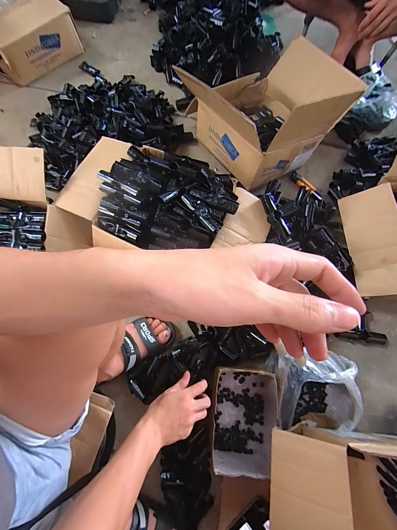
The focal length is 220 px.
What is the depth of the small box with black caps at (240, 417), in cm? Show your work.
Edge pixels: (248, 369), (239, 477)
Real size: about 26.5 cm
Apparent size = sqrt((248 - 239)^2 + (477 - 369)^2) = 108 px
Depth = focal length * real size / apparent size = 220 * 26.5 / 108 = 54.0 cm
